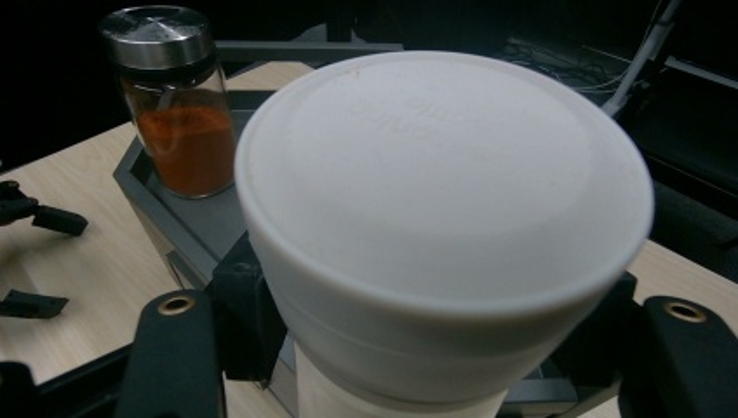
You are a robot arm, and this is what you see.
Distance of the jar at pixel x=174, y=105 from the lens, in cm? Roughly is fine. ~20 cm
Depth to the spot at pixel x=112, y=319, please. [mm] ~308 mm
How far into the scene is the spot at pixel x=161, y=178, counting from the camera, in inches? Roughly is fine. ~9 in
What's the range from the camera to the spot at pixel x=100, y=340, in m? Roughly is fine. ~0.30 m
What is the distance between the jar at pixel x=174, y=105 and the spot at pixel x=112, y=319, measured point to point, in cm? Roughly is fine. ~21 cm
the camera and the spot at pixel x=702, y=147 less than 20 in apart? no
